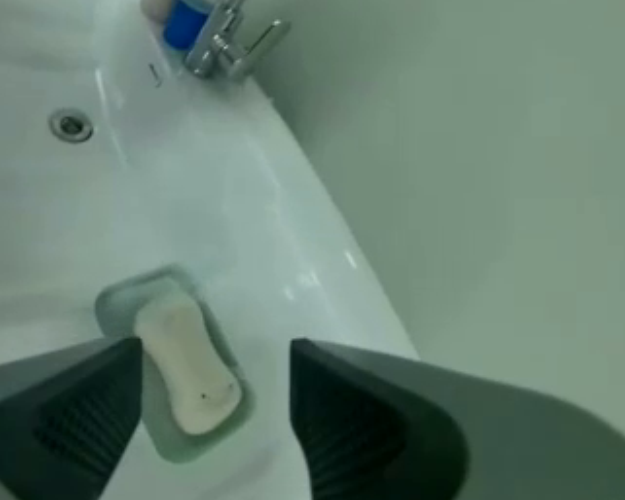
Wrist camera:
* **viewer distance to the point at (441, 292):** 39.2 cm
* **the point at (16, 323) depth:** 17.6 cm
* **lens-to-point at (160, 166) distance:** 32.3 cm
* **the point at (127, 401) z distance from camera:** 8.5 cm
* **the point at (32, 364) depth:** 5.3 cm
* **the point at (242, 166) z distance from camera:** 33.4 cm
